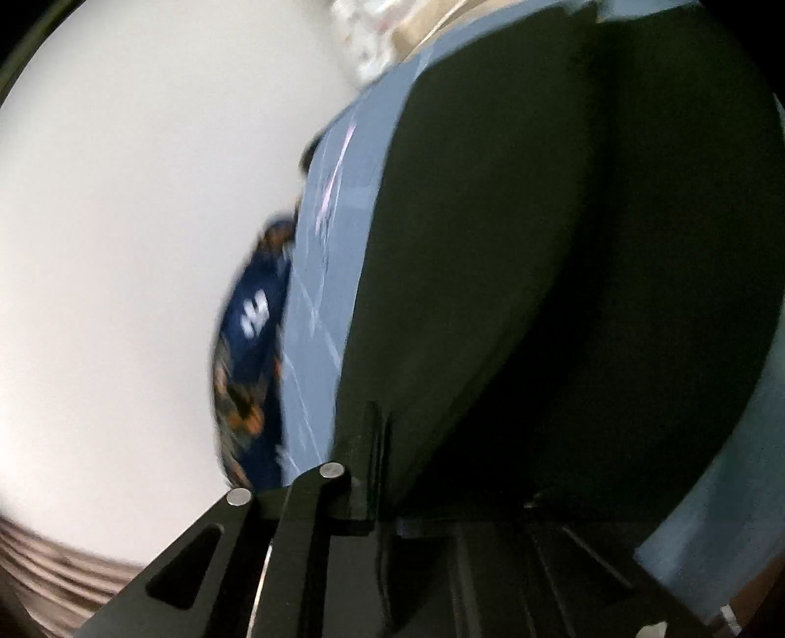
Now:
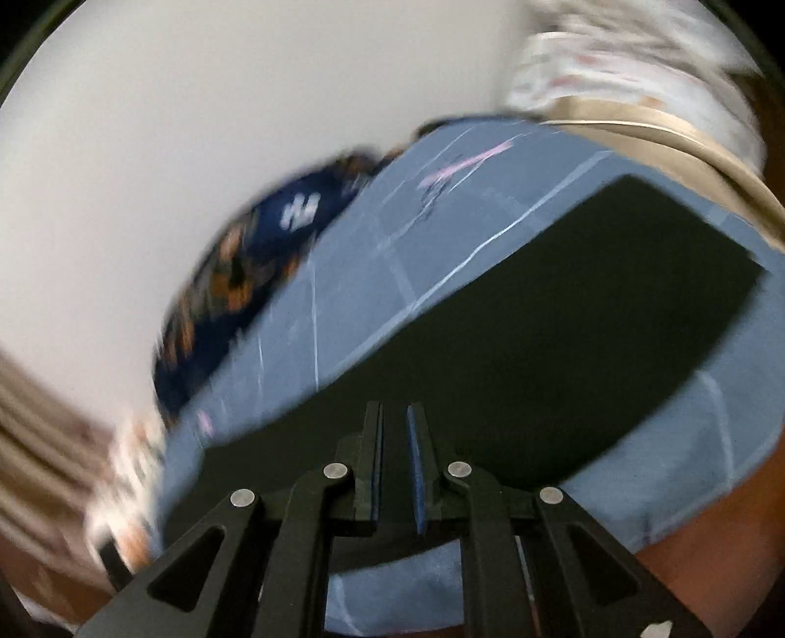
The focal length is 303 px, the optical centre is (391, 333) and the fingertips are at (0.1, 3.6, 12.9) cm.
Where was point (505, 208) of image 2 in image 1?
[367, 204]
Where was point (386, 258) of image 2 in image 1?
[321, 327]
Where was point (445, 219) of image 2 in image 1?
[335, 256]
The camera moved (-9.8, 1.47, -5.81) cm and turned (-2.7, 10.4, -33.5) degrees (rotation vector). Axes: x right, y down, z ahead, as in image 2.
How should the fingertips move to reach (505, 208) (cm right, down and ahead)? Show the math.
Match in image 1: (367, 204)
Lens distortion: too large to triangulate
Estimated depth ≈ 24.7 cm
Right of the camera ≈ 10.5 cm
Down from the camera ≈ -11.5 cm
From the fingertips = (right, down, depth) − fingertips = (10.5, -11.5, 24.7) − (0.1, 3.6, 12.9) = (10.4, -15.1, 11.8) cm
Between the fingers? no
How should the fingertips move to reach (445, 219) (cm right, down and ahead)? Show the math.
Match in image 1: (335, 256)
Lens distortion: small
With the camera's turn undone = (335, 256) rotated by (2.7, -10.4, 33.5) degrees = (338, 203)
Parallax in x = 338 − 445 = -107 px
Pixels from centre = 338 − 391 = -53 px
Depth = (focal length × move right − pixels from centre × move ahead) ÷ parallax = (303 × (-9.8) − (-53) × (-5.81)) ÷ (-107) = (-2969.4 − 307.93) ÷ (-107) = -3277.33 ÷ (-107) = 30.6 cm
Right of the camera ≈ 5.9 cm
Down from the camera ≈ -12.3 cm
From the fingertips = (right, down, depth) − fingertips = (5.9, -12.3, 30.6) − (0.1, 3.6, 12.9) = (5.8, -15.9, 17.7) cm
Between the fingers? no
